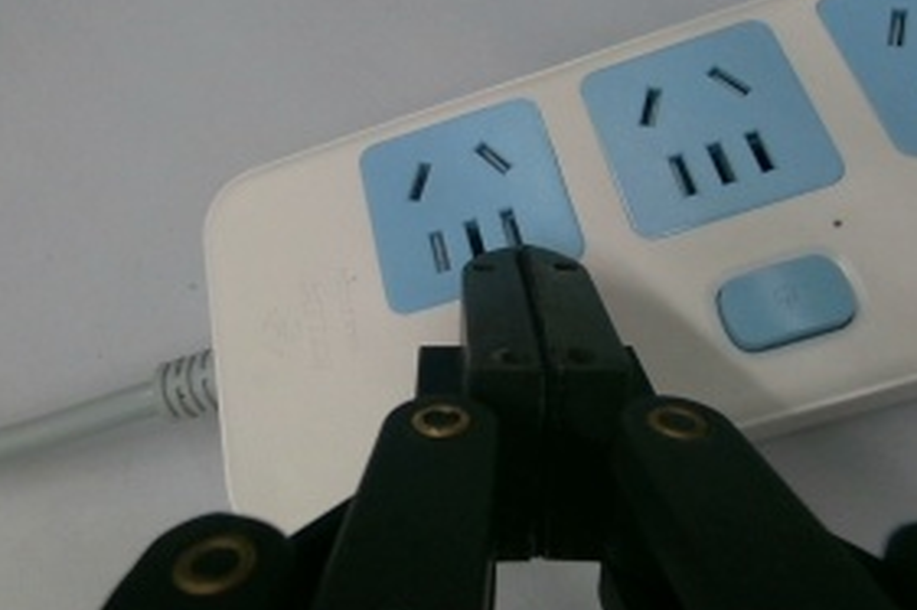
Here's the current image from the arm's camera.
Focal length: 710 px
the blue switch measured length: 0.018 m
the blue switch width estimate: 0.011 m
sensor-to-blue switch distance: 0.104 m
